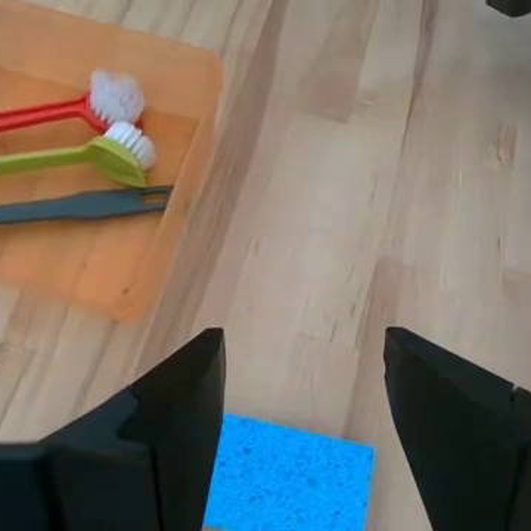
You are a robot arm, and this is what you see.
Sweeping a ruler's edge bottom-to-top across the picture, which object does it meet first, the red brush @ x=111, y=103 or the blue sponge @ x=292, y=477?
Answer:
the blue sponge
Putting the blue sponge @ x=292, y=477 and the red brush @ x=111, y=103 in a lunchbox without changing their sideways order in the image, on which side does the red brush @ x=111, y=103 end up: left or right?
Answer:
left
If the blue sponge @ x=292, y=477 slid steadily leftward across the picture while the red brush @ x=111, y=103 stayed put, would their side-to-side gap shrink at first?
Answer:
yes
